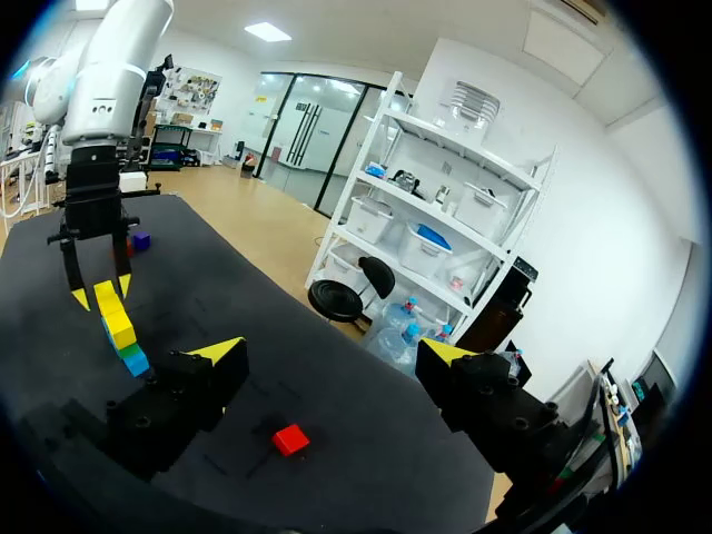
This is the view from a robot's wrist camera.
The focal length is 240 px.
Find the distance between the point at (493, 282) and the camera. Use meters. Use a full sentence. From where the picture was taken, the point at (493, 282) is about 1.179 m away.
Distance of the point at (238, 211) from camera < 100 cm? No.
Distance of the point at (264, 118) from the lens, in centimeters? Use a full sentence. Looking through the camera, the point at (264, 118) is about 371.2 cm away.
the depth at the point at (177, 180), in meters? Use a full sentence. The point at (177, 180) lies at roughly 2.683 m from the camera.
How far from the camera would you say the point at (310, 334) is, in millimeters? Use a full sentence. In this image, the depth of the point at (310, 334) is roughly 421 mm.
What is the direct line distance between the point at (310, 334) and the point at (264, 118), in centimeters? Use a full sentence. Taking depth into account, the point at (310, 334) and the point at (264, 118) are 453.1 cm apart.
